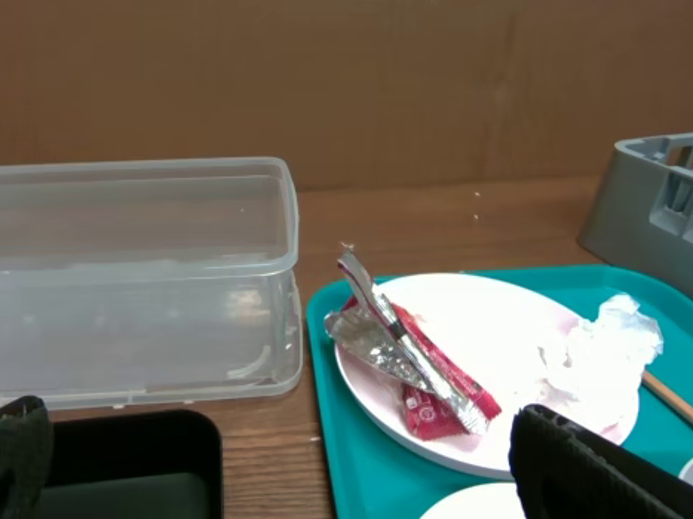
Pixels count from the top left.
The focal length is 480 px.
Where is the white plate near (x=484, y=318) left-right relative to the gripper fingers, and how far? Reply in plain English.
6.1 inches right or so.
Could you tell me how far to the left or right the teal tray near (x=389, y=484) is from the fingers? Reply in plain English.
My estimate is 2.3 inches right.
How far must I translate sideways so my jaws align with the white tissue? Reply in plain English.
That's 7.3 inches right.
My camera shows the teal tray; should I move up or down in this frame to point straight at it? Reply in plain English.
Move the hand down.
